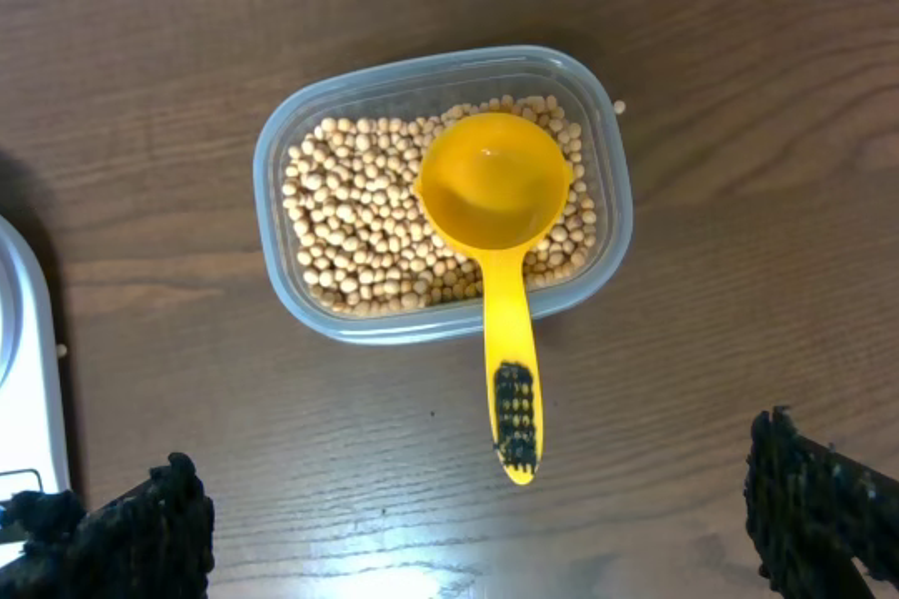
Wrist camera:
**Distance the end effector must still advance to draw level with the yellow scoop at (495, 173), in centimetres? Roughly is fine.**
Approximately 18 cm.

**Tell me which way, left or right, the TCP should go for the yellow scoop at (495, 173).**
Right for the yellow scoop at (495, 173).

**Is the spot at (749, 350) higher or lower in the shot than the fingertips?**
In the shot, the spot at (749, 350) appears higher than the fingertips.

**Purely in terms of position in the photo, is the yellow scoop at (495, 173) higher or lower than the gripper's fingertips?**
The yellow scoop at (495, 173) is higher in the photo.

